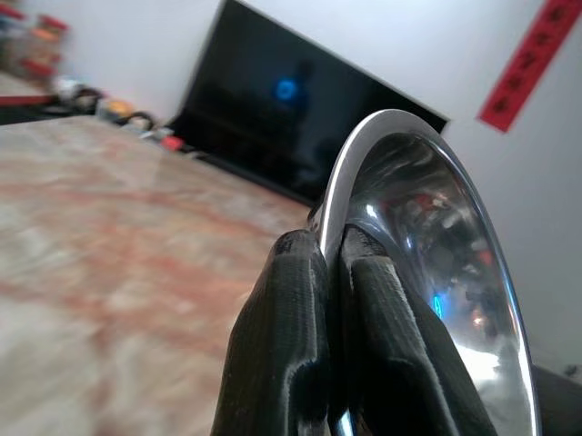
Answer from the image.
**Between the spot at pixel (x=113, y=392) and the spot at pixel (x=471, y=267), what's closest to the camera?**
spot at pixel (x=471, y=267)

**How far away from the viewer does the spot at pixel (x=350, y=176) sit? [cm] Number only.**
10

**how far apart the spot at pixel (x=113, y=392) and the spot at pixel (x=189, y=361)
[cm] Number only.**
7

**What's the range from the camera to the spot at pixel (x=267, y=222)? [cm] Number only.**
81

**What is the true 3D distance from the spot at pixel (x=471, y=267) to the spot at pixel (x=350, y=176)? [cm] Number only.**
12

